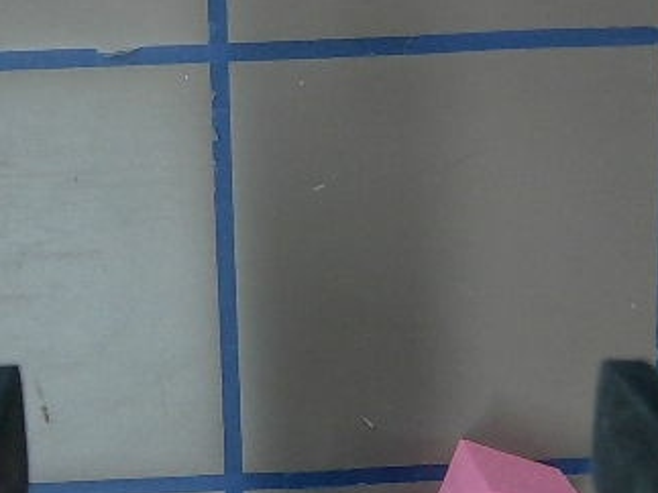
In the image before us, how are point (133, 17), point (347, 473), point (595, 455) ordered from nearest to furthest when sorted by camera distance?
point (595, 455) → point (133, 17) → point (347, 473)

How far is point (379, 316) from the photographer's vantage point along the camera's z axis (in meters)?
0.528

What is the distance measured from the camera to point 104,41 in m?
0.479

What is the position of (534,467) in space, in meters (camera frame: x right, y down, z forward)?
(0.110, 0.118, 0.540)

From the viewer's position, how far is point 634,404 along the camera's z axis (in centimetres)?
13.7

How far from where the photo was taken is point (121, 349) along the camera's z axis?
0.517 m

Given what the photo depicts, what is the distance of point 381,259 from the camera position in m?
0.521

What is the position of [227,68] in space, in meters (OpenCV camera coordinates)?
(-0.053, -0.093, 0.489)

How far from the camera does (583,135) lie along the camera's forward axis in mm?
518

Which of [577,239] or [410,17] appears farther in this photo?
[577,239]

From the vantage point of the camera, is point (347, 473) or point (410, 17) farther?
point (347, 473)

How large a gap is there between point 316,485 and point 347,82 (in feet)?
0.735

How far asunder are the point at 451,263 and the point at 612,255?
0.087 m

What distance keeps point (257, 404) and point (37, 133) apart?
18.9 centimetres

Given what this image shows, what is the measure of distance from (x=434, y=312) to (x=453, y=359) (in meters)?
0.028

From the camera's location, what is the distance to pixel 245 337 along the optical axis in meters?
0.523

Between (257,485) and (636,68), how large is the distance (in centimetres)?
30.5

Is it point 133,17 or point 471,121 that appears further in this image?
point 471,121

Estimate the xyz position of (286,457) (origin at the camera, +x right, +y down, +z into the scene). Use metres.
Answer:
(-0.024, 0.116, 0.540)

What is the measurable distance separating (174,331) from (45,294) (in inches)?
2.83

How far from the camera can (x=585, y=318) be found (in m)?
0.540

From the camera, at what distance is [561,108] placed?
513mm

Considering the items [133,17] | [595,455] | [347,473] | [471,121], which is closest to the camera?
[595,455]
